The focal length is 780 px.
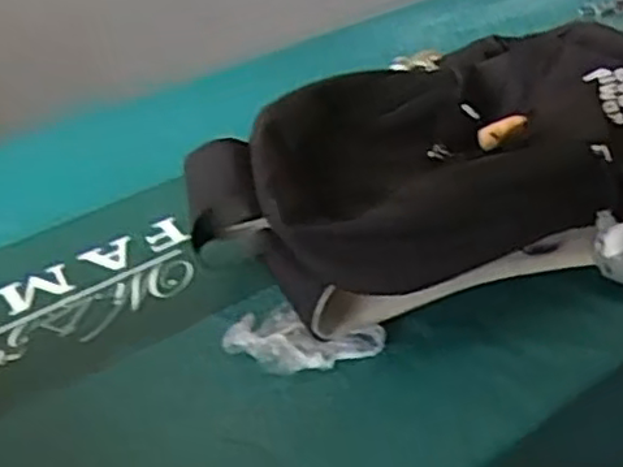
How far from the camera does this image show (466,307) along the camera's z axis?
0.703 m

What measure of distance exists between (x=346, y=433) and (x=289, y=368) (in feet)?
0.252

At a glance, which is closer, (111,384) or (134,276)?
(111,384)

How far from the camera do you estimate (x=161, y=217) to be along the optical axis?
0.922m

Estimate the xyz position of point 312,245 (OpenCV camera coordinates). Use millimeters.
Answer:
(3, 9, 624)

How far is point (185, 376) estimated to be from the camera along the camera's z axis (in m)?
0.710

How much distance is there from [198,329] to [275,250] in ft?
0.493

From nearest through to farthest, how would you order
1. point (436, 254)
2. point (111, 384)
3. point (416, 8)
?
point (436, 254) → point (111, 384) → point (416, 8)

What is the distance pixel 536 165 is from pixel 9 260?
0.540 m

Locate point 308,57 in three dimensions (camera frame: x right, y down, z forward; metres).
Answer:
(0.001, -0.264, 1.206)

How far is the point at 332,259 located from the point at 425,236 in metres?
0.078

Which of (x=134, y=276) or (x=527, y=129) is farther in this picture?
(x=134, y=276)

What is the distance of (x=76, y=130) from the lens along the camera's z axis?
109.9cm

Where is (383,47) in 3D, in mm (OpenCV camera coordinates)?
(115, -292, 1234)

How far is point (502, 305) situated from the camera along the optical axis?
2.289 feet

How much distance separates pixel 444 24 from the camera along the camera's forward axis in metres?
1.243

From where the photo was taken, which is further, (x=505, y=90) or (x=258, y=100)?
(x=258, y=100)

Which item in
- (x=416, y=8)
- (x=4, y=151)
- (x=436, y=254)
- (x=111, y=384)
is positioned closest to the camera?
(x=436, y=254)

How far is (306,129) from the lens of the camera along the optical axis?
2.412ft

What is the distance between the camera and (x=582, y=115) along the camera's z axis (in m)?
0.742

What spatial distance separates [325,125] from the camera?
74.8cm

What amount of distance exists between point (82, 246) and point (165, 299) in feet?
0.452

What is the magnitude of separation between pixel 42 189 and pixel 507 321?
0.701 metres
